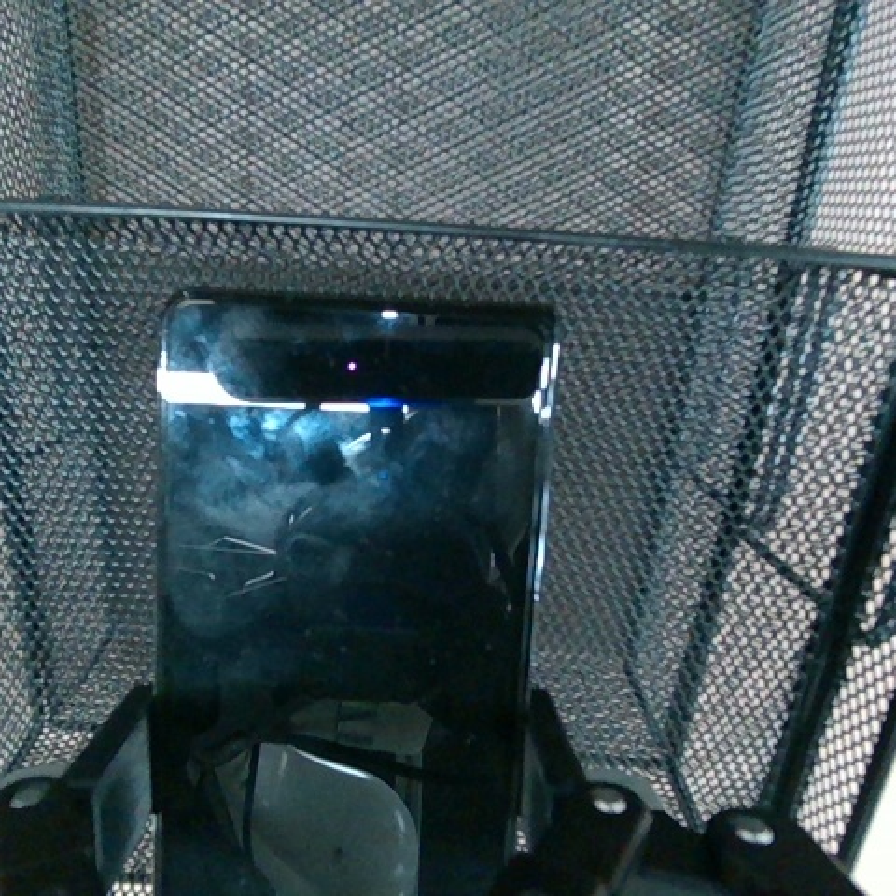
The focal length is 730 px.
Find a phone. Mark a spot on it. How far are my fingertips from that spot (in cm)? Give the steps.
Where the fingertips would meet: at (345, 714), depth ≈ 16.4 cm
Phone: at (357, 452), depth ≈ 13.3 cm
Ahead = object depth - fingertip depth = 13.3 - 16.4 = -3.1 cm
Right of the fingertips ≈ 0.4 cm
Down from the fingertips ≈ -5.9 cm
Straight-line distance = √(ahead² + right² + down²) = √((-3.1)² + 0.4² + (-5.9)²) = 6.7 cm
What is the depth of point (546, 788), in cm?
11.9
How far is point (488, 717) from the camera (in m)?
0.136
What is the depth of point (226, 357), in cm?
13.1
